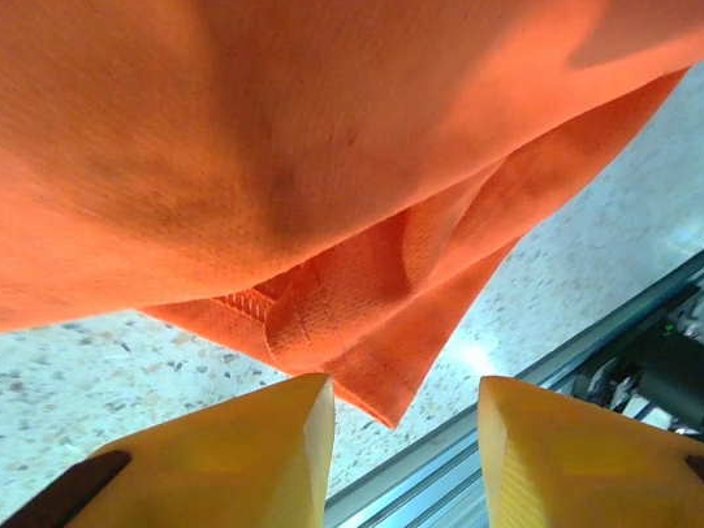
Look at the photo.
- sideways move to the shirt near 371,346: left by 11 mm
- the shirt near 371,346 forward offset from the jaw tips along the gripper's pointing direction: 68 mm
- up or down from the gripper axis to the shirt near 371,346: down
